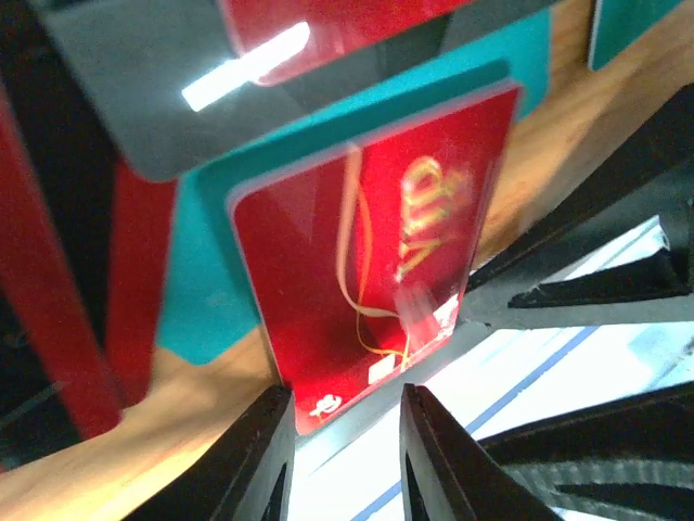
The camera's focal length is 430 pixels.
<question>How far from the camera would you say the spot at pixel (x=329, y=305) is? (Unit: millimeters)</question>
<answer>84 mm.</answer>
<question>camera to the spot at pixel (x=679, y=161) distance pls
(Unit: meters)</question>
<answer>0.088 m.</answer>
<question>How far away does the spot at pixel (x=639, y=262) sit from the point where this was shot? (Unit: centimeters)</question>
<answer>12.4 cm.</answer>
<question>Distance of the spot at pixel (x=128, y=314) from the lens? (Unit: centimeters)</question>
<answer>6.1 cm.</answer>
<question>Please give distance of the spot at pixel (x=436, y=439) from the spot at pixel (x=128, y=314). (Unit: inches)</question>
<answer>2.1 in.</answer>
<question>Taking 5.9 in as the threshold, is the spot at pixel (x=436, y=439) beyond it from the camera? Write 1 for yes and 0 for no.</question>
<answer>0</answer>
